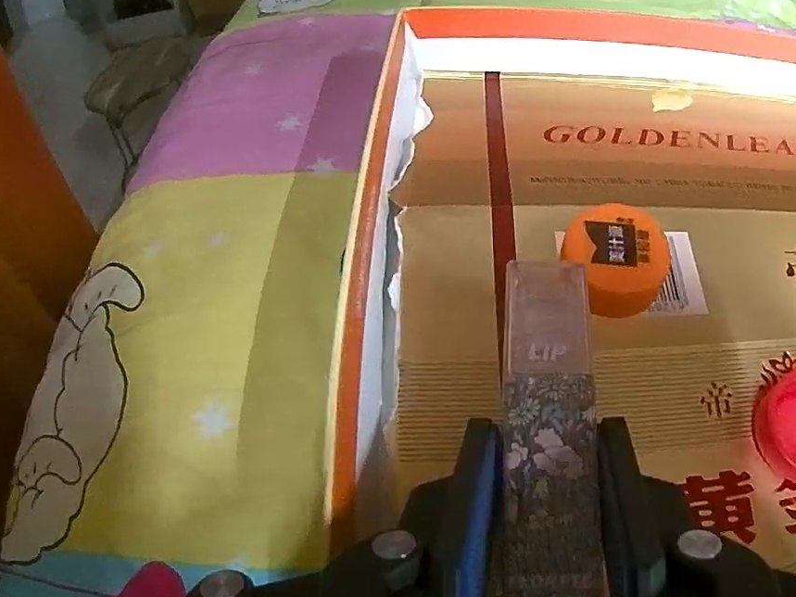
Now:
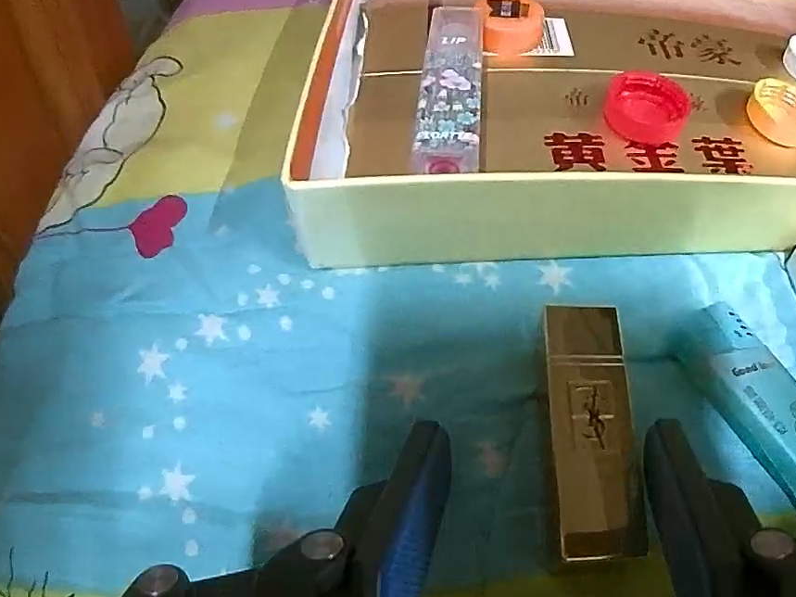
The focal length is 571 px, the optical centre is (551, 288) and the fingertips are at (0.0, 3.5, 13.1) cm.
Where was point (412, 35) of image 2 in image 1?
[472, 274]
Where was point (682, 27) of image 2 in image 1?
out of view
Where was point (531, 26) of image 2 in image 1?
[654, 278]
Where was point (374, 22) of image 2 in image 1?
[412, 237]
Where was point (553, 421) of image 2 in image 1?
out of view
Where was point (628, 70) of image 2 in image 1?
[781, 345]
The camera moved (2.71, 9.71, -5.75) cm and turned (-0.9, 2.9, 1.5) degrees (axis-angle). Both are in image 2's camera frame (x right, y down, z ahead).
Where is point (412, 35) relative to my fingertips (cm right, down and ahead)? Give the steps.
Same point in image 1: (472, 274)
Lens distortion: too large to triangulate
Estimated depth ≈ 20.8 cm
Right of the camera ≈ -5.6 cm
Down from the camera ≈ -10.1 cm
From the fingertips = (right, down, depth) - fingertips = (-5.6, -10.1, 20.8) - (0.0, 3.5, 13.1) = (-5.6, -13.6, 7.7) cm
Would the fingertips close on that exact spot? no
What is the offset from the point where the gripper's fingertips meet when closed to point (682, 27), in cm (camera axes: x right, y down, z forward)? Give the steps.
Same point in image 1: out of view, so can't triangulate
Estimated depth ≈ 24.4 cm
Right of the camera ≈ 6.2 cm
Down from the camera ≈ -12.3 cm
From the fingertips = (right, down, depth) - fingertips = (6.2, -12.3, 24.4) - (0.0, 3.5, 13.1) = (6.2, -15.8, 11.3) cm
Would the fingertips close on that exact spot? no
